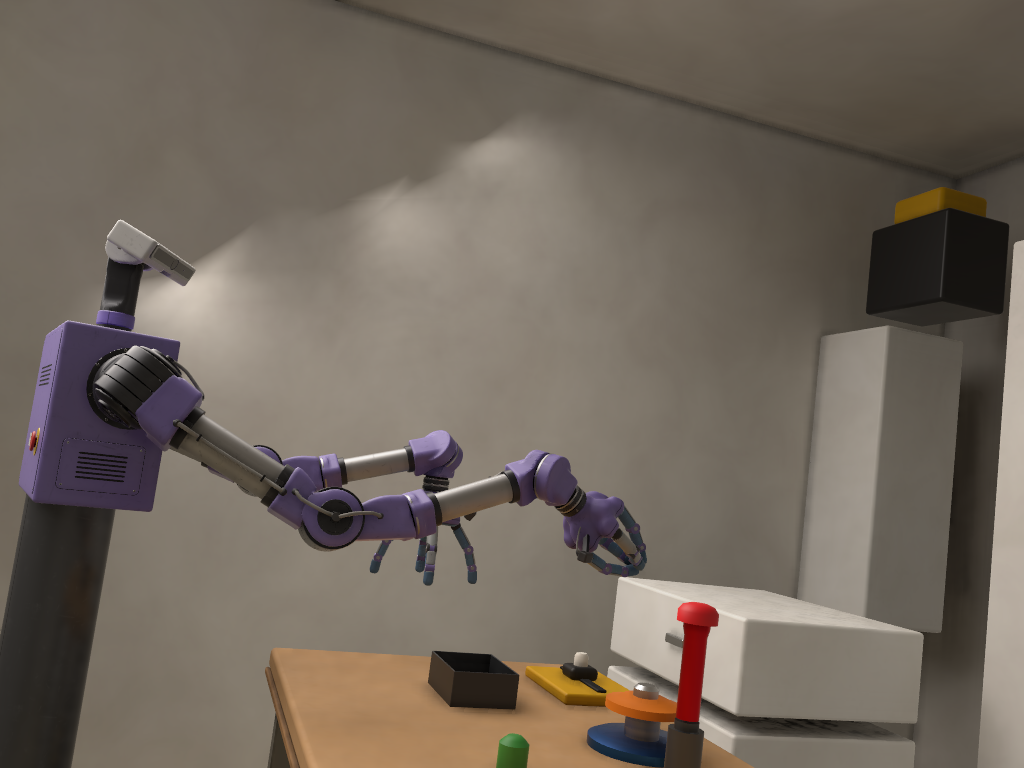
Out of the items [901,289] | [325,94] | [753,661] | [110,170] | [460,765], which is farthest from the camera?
[901,289]

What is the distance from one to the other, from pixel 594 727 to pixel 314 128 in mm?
2140

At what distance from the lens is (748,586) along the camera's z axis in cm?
331.8

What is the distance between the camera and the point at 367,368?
2.90 m

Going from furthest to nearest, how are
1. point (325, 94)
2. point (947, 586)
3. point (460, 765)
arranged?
point (947, 586)
point (325, 94)
point (460, 765)

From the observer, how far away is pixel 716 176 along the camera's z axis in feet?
11.07

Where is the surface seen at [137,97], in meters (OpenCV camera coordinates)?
(-1.137, -0.870, 2.721)

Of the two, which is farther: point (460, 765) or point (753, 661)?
point (753, 661)

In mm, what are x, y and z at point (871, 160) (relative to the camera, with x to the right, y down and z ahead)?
(1451, -902, 3618)

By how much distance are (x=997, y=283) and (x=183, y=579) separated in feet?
9.16

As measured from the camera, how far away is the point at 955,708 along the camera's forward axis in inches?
132.06

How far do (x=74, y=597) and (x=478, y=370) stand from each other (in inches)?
65.12

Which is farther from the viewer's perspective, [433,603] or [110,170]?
[433,603]

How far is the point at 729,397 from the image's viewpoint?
10.951 ft

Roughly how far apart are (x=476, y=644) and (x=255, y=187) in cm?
164.0

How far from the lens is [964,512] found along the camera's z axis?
3.45 meters

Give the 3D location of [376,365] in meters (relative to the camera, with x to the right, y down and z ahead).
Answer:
(-0.440, -0.060, 2.913)

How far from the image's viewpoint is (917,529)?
123.58 inches

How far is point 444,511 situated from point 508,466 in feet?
0.50

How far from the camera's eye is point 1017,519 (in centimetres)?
213.1

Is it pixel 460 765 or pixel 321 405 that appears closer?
pixel 460 765

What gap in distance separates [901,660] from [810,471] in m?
1.30

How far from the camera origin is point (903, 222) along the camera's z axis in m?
3.16
